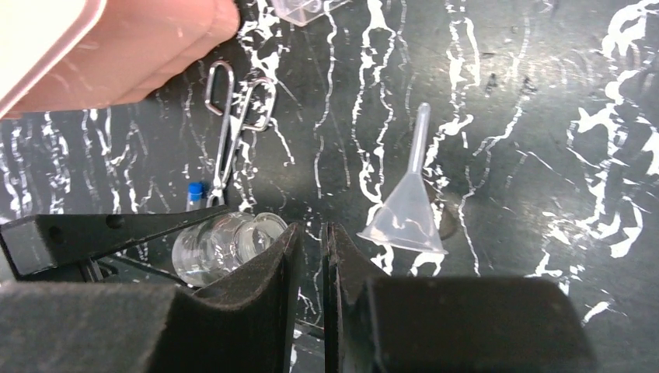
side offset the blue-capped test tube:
12.8cm to the left
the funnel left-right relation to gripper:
right
